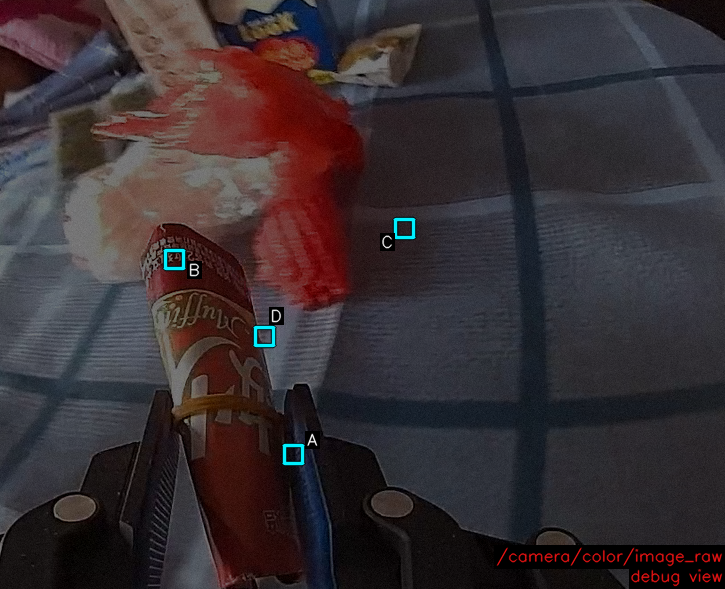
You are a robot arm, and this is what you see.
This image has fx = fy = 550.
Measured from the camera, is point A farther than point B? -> no
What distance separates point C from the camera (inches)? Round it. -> approx. 10 inches
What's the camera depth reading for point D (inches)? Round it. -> approx. 9 inches
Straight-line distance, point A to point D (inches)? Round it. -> approx. 5 inches
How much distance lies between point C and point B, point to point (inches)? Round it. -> approx. 6 inches
